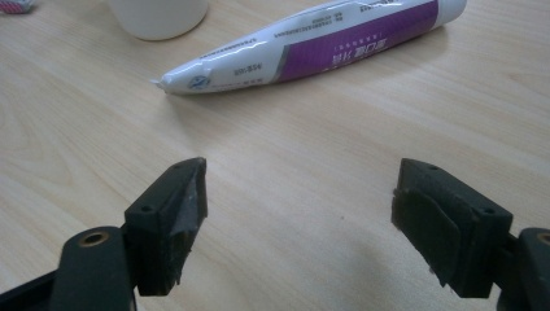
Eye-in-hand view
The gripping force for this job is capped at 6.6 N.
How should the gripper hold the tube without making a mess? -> Gently, without squeezing hard
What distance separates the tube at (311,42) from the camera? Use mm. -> 162
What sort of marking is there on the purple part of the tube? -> It has pale lettering printed on it.
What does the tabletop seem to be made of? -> It seems to be made of light-coloured wood or a wood-look laminate.
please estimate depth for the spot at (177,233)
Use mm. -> 72
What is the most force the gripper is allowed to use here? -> The gripper may use at most 6.6 N.
